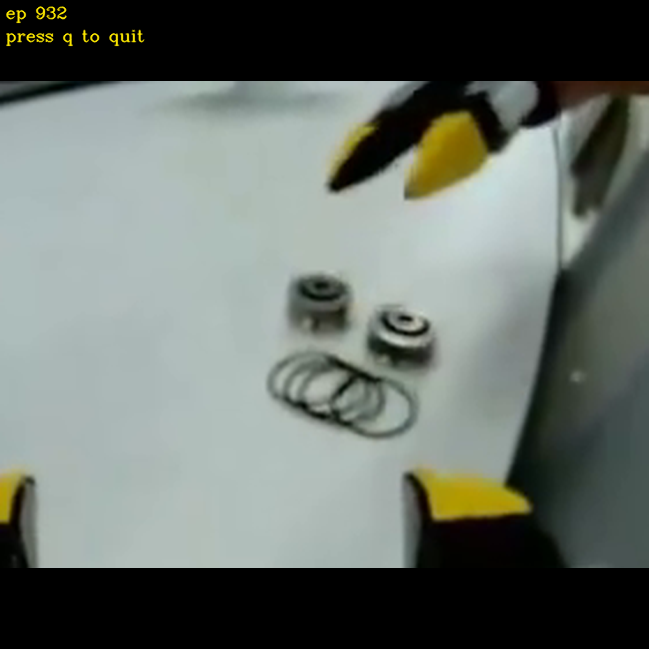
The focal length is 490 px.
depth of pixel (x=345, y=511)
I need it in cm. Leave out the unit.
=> 19.9
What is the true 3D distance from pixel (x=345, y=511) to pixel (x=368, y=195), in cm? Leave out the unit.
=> 37.6
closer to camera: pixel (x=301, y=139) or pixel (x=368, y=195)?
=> pixel (x=368, y=195)
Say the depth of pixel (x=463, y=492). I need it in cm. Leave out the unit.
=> 10.4
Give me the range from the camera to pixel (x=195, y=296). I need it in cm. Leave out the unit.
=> 31.9
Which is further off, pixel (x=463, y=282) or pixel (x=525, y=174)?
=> pixel (x=525, y=174)
